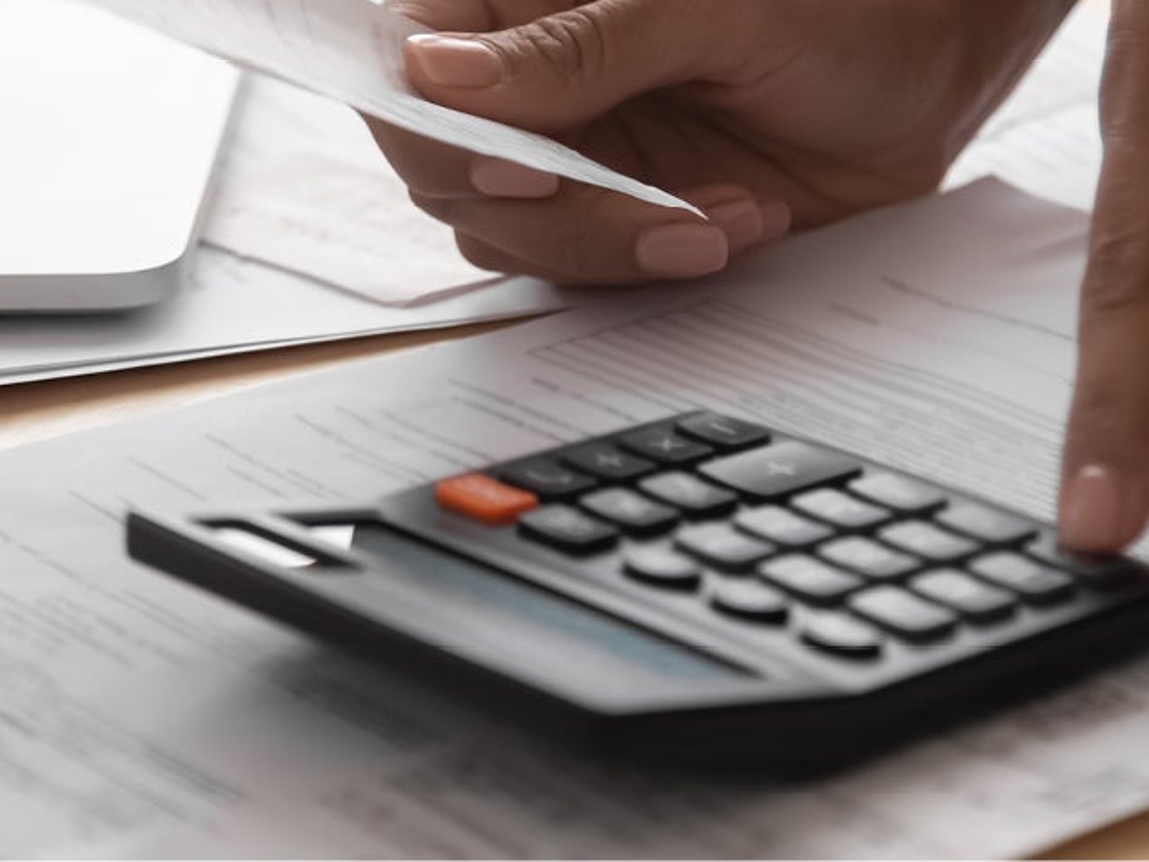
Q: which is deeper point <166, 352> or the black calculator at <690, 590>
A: point <166, 352>
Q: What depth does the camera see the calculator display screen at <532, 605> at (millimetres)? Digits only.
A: 498
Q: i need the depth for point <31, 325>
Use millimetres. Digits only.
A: 634
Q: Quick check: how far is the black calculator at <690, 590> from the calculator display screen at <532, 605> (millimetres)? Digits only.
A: 21
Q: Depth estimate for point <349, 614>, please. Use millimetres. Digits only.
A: 490
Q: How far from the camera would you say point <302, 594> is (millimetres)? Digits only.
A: 493
